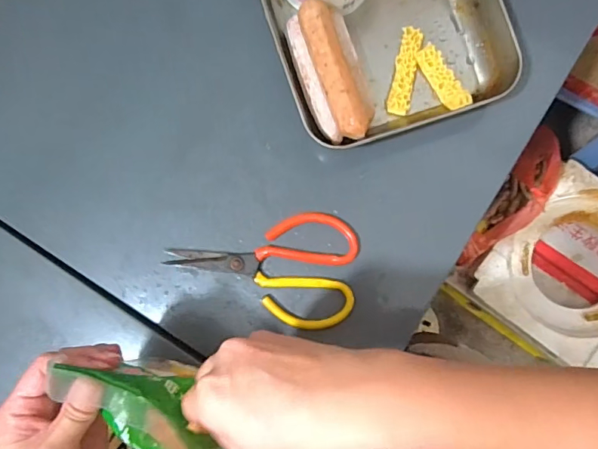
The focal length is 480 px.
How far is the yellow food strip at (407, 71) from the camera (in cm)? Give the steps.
Edges: (413, 26), (396, 115)
Actual size parallel to the image plane ≈ 8.6 cm
Size in pixels = √((413 - 396)² + (115 - 26)²) = 91 px
Depth = focal length · actual size / size in pixels = 480 · 8.6 / 91 = 45.4 cm
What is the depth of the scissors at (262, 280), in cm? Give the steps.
Edges: (166, 251), (359, 251)
Actual size parallel to the image plane ≈ 17.8 cm
Size in pixels = 359 - 166 = 193 px
Depth = focal length · actual size / size in pixels = 480 · 17.8 / 193 = 44.3 cm
